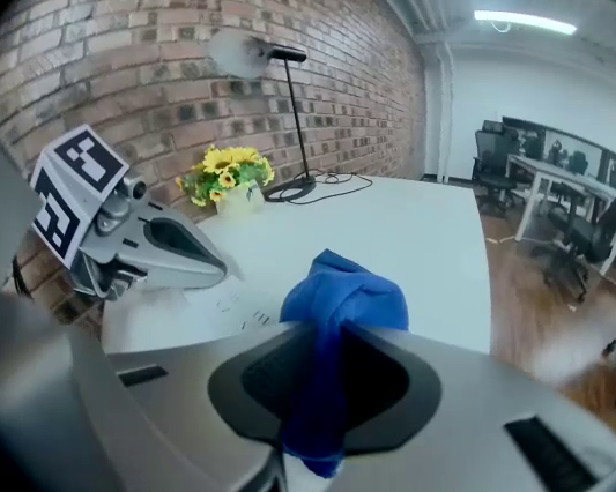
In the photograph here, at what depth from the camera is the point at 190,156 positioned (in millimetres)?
383

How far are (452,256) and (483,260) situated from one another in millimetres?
48

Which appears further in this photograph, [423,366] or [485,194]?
[485,194]

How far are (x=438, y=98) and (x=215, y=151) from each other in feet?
12.115

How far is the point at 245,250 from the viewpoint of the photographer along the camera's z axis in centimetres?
29.7

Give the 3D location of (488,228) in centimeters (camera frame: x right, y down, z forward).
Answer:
(197.1, -15.9, 133.0)

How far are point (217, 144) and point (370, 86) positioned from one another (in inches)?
42.75

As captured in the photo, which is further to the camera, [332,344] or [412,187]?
[412,187]

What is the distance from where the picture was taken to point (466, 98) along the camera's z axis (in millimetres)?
1564

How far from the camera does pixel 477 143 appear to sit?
1.410m

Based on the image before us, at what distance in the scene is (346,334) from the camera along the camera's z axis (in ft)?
0.319

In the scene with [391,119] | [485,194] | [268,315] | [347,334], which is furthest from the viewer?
[485,194]

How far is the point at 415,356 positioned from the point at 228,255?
0.295 m

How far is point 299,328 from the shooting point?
96mm

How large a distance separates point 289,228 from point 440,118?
11.826 ft

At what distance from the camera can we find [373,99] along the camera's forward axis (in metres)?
0.908

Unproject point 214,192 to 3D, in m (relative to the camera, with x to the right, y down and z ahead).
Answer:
(-0.205, -0.113, 0.351)

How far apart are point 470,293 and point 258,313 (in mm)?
236

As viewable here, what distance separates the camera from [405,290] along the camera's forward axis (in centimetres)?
17.3

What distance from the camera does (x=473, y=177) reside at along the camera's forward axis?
1.566m

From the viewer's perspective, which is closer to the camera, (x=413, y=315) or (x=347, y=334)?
(x=347, y=334)

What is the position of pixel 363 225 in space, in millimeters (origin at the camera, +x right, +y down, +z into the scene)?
(100, -36, 304)

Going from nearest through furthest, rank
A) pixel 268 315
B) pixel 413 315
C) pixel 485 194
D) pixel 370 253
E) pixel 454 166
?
pixel 413 315 → pixel 268 315 → pixel 370 253 → pixel 485 194 → pixel 454 166
